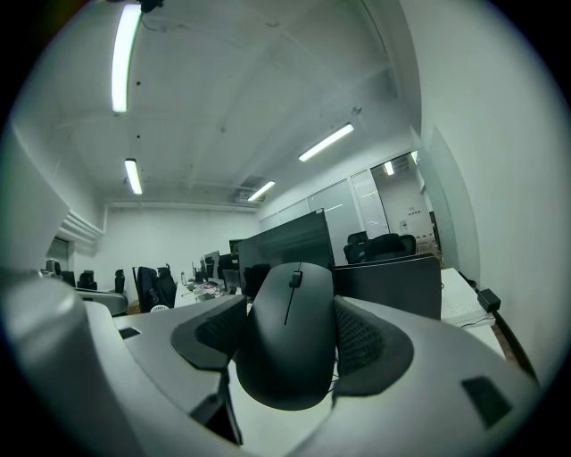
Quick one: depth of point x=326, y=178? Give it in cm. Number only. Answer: 365.9
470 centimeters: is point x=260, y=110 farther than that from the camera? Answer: No
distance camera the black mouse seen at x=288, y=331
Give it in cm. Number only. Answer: 6.9
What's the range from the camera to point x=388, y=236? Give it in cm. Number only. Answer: 122.6
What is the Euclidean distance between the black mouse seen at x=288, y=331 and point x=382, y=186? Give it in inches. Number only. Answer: 152.1
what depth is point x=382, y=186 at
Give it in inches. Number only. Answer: 113.9
